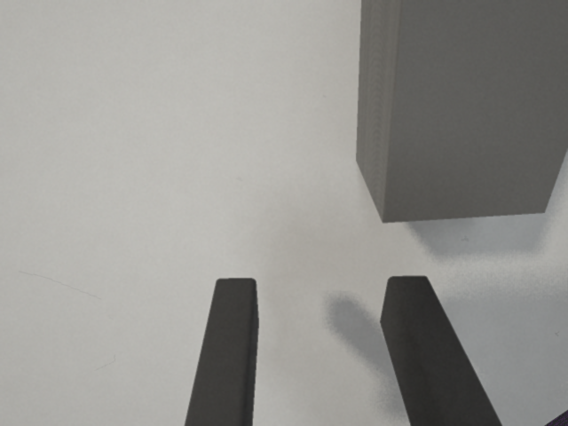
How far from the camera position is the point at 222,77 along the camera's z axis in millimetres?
109

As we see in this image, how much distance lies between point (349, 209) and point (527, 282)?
87 millimetres

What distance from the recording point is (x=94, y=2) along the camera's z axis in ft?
0.324

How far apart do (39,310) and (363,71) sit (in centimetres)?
16.5

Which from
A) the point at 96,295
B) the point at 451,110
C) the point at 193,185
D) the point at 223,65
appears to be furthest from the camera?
the point at 96,295

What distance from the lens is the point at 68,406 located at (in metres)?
0.200

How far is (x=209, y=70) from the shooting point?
0.108 meters

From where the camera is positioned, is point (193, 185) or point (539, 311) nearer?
point (193, 185)

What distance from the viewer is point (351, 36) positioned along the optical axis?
10.4 centimetres

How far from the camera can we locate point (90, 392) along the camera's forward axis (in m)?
0.194

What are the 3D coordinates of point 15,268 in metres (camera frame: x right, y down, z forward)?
(-0.109, 0.023, 0.148)

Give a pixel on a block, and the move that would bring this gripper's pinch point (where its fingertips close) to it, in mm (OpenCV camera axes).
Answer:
(461, 106), offset (26, -46, -27)

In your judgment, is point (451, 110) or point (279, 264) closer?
point (451, 110)

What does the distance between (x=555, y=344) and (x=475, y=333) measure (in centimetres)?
4.2

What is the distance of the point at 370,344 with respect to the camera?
17.4cm

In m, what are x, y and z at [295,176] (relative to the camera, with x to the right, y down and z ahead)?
(0.004, -0.013, 0.127)

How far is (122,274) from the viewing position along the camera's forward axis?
0.492ft

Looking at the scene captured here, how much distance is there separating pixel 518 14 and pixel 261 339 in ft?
0.499
